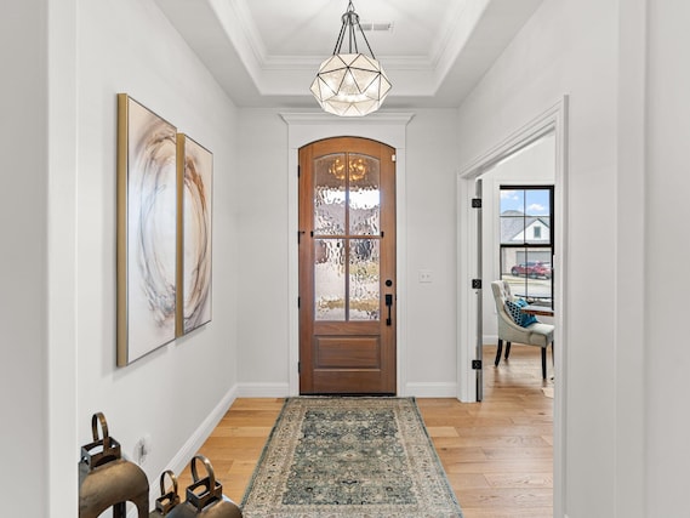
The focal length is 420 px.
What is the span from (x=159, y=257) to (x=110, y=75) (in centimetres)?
86

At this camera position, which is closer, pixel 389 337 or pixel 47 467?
pixel 47 467

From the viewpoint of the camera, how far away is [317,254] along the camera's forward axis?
3.89 metres

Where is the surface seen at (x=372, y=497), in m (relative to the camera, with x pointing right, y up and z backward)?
(0.15, -1.28, -2.26)

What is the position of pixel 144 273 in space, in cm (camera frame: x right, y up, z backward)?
(-95, -7, -202)

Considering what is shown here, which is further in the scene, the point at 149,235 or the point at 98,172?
the point at 149,235

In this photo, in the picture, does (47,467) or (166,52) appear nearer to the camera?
(47,467)

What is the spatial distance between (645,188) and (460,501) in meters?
2.01

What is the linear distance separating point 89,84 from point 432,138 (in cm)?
290

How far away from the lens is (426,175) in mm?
3862

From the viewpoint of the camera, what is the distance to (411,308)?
3875 millimetres

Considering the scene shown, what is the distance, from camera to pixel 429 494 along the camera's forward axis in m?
2.29

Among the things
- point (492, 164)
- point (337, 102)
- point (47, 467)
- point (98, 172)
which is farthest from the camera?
point (492, 164)

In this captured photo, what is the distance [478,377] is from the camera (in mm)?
3750

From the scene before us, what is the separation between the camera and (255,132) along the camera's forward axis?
386cm

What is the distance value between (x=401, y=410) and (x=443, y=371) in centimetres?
61

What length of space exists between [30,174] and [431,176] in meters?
3.49

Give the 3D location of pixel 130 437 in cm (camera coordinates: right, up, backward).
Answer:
(-99, -82, -196)

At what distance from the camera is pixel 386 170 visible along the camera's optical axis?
386 cm

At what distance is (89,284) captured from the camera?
5.37 feet

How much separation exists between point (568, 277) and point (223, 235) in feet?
8.39

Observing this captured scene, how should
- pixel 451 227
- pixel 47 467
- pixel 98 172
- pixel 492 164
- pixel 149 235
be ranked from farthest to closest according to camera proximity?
pixel 451 227
pixel 492 164
pixel 149 235
pixel 98 172
pixel 47 467

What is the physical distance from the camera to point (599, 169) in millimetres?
1665
